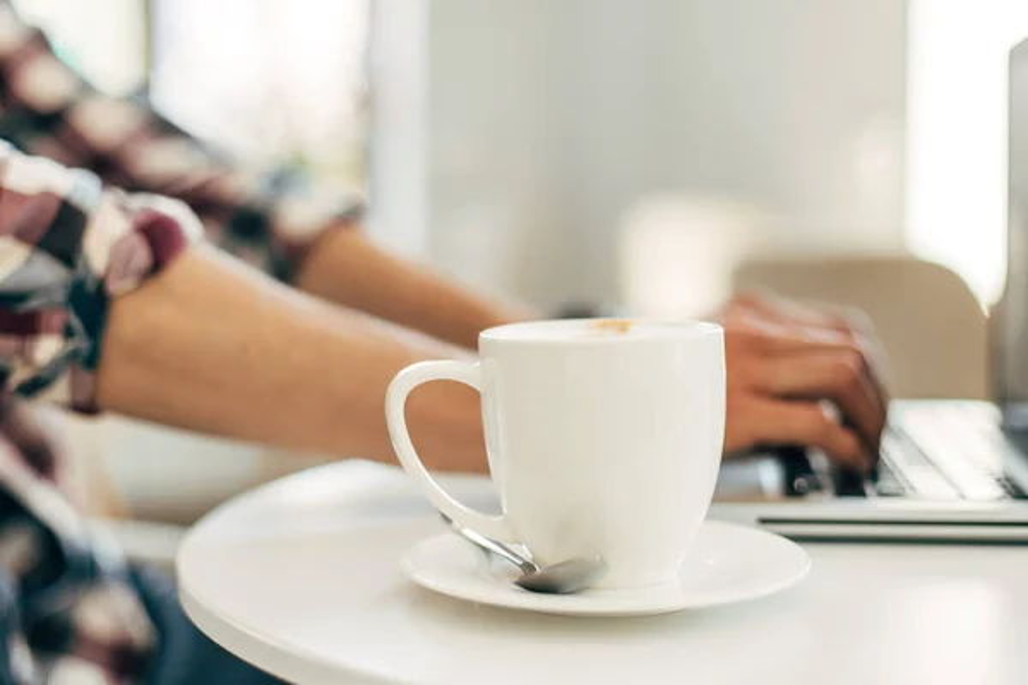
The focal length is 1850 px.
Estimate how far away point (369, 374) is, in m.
0.836
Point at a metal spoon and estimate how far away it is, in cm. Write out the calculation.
Position in the image: (538, 574)
Endpoints: (444, 518), (593, 583)
Apparent size = sqrt((593 - 444)**2 + (583 - 518)**2) = 163 px
Real size ~ 5.7 cm
Depth = focal length * real size / apparent size = 1850 * 5.7 / 163 = 64.7 cm
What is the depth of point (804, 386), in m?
0.852
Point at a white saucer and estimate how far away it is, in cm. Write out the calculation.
Position in the image: (694, 586)
Endpoints: (413, 579), (807, 569)
Apparent size = sqrt((807 - 413)**2 + (579 - 569)**2) = 394 px
Real size ~ 14.4 cm
Depth = focal length * real size / apparent size = 1850 * 14.4 / 394 = 67.6 cm
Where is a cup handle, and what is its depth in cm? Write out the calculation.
Position in the image: (412, 454)
Endpoints: (410, 367), (478, 533)
Apparent size = sqrt((478 - 410)**2 + (533 - 367)**2) = 179 px
Real size ~ 6.7 cm
Depth = focal length * real size / apparent size = 1850 * 6.7 / 179 = 69.2 cm
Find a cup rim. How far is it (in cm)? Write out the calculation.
Position in the image: (650, 324)
Endpoints: (478, 334), (723, 329)
Apparent size = sqrt((723 - 478)**2 + (334 - 329)**2) = 245 px
Real size ~ 8.8 cm
Depth = focal length * real size / apparent size = 1850 * 8.8 / 245 = 66.4 cm
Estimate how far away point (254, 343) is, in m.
0.827
